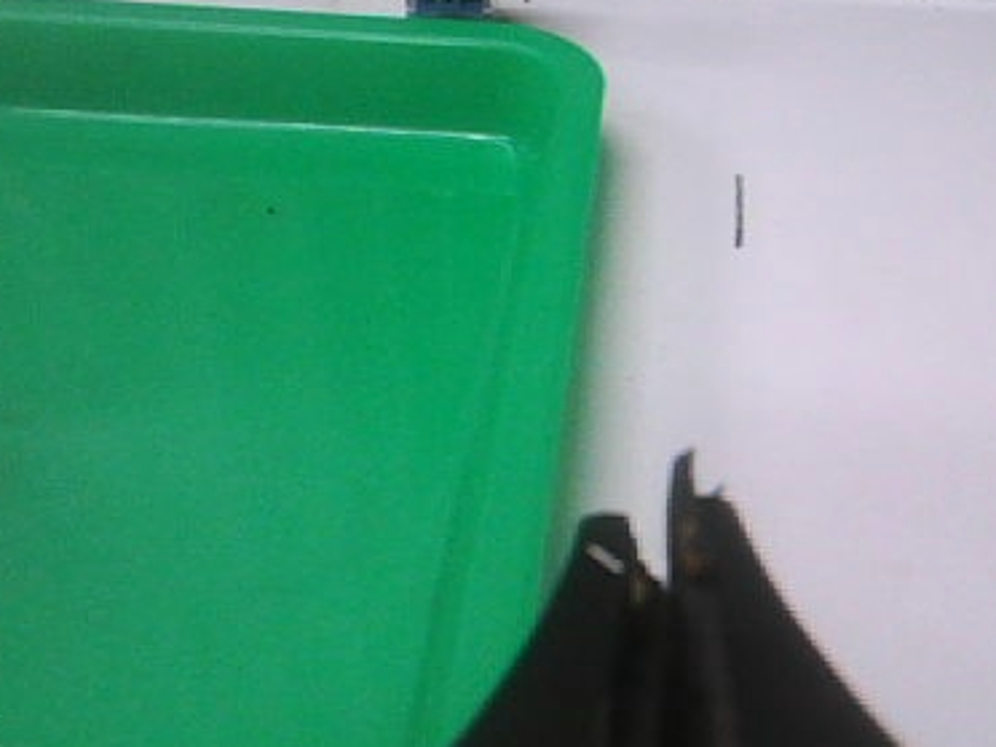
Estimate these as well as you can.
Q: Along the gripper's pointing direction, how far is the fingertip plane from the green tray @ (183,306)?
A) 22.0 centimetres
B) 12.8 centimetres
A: A
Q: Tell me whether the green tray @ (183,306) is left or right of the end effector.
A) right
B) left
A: B
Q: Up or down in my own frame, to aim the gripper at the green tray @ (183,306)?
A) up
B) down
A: B
